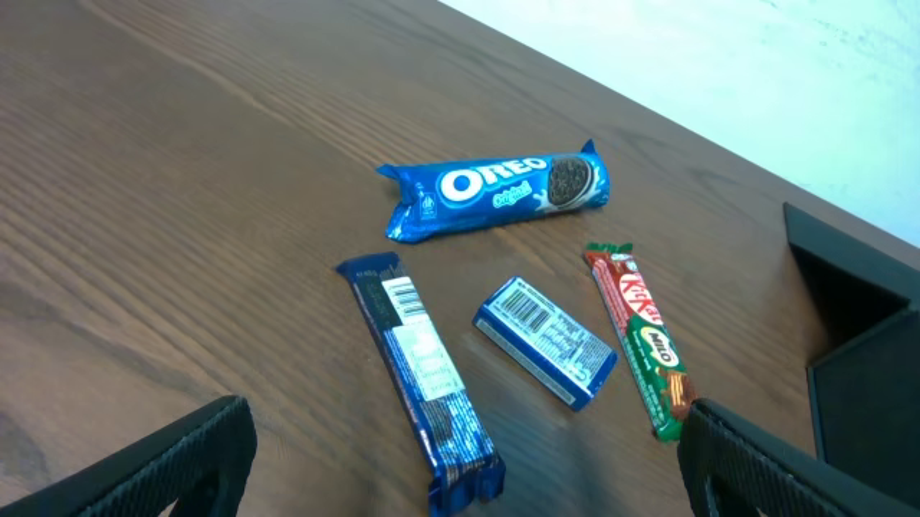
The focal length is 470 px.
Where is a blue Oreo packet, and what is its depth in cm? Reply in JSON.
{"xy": [470, 194], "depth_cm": 29.8}
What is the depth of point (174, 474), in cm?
7.2
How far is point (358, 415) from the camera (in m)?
0.222
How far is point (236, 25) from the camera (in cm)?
41.7
